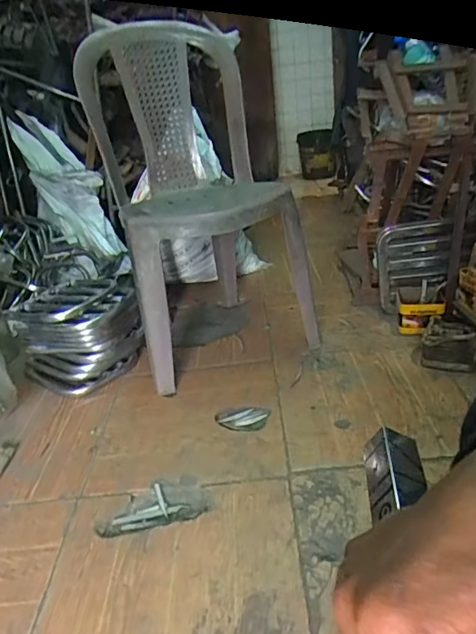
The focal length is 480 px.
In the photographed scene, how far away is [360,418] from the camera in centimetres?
104.1

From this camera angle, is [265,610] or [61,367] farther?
[61,367]

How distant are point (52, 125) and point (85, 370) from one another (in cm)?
135.4

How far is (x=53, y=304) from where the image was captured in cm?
126.1

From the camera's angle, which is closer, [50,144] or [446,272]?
[446,272]

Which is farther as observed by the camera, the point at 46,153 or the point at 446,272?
the point at 46,153

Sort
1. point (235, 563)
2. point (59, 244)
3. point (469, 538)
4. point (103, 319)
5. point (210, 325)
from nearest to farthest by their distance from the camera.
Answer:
point (469, 538), point (235, 563), point (103, 319), point (210, 325), point (59, 244)

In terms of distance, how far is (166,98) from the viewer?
4.235 feet

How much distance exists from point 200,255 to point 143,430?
2.473 ft

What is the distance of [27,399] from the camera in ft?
4.144

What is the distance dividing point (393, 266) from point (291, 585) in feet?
3.115

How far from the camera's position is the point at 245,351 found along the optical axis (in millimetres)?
1322

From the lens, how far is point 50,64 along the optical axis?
2141mm

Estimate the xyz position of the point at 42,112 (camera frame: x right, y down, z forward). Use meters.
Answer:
(-0.855, -0.898, 2.093)

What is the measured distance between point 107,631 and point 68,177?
5.752 feet

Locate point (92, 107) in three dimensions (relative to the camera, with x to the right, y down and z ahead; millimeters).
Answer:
(-362, -523, 1190)

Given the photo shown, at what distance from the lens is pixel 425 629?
153mm

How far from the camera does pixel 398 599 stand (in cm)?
16.0

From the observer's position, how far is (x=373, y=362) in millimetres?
1234

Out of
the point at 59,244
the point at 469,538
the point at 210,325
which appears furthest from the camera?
the point at 59,244

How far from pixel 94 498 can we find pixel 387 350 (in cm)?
81.4

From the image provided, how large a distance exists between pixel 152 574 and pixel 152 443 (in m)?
0.306

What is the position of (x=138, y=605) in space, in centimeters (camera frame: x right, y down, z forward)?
(-15.0, 43.3, 71.8)
